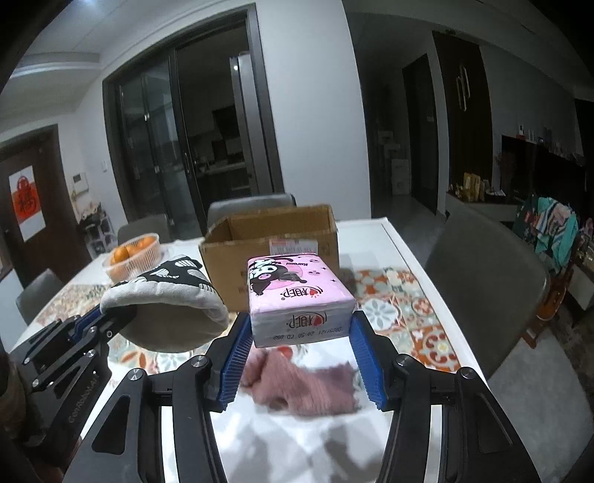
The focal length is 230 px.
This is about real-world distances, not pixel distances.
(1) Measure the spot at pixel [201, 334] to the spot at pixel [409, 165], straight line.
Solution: 3.69m.
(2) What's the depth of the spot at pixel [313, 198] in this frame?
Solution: 1.54m.
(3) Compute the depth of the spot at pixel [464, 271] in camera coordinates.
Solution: 0.39m.
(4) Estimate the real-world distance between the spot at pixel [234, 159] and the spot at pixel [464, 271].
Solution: 3.80m.
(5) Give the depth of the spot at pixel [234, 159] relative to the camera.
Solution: 3.49m.
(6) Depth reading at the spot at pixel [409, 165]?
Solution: 3.06m.
